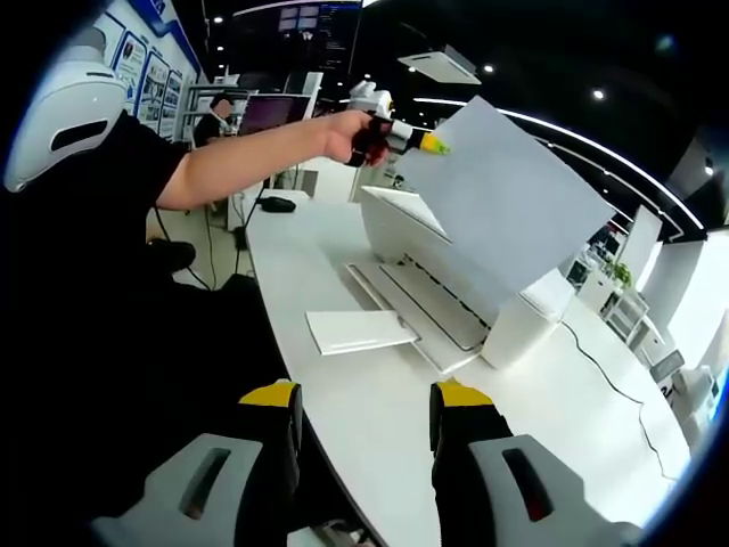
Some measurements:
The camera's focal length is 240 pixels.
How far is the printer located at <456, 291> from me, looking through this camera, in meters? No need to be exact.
0.40m
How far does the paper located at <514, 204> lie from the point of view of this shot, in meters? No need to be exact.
0.27m
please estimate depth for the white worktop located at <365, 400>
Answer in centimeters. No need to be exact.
24cm
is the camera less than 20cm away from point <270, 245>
no
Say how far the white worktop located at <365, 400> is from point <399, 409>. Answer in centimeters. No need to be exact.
4cm
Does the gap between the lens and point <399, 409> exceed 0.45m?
no
